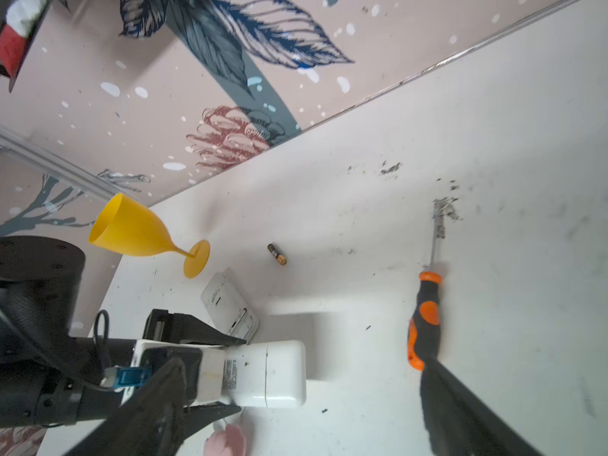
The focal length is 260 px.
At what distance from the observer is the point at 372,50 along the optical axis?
1.275 ft

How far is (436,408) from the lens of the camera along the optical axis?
8.4cm

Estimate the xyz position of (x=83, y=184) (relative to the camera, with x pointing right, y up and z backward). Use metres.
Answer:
(-0.627, 0.117, -0.724)

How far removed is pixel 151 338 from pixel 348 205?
0.851 feet

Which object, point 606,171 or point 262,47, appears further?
point 262,47

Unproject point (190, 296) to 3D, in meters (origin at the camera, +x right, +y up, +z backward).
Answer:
(-0.208, -0.117, -0.469)

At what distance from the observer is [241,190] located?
518 mm

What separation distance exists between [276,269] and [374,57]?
342mm

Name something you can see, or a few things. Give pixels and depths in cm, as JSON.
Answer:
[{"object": "remote control", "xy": [230, 307], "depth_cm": 37.2}]

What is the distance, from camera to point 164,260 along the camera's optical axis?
1.906 ft

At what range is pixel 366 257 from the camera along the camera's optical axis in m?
0.302

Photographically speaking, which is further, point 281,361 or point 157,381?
point 281,361

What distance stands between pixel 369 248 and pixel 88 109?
0.651 meters

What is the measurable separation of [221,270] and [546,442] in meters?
0.415

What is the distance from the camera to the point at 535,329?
0.197 meters

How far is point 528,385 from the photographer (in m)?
0.187

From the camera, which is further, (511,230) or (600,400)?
(511,230)

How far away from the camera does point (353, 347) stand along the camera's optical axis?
10.54 inches
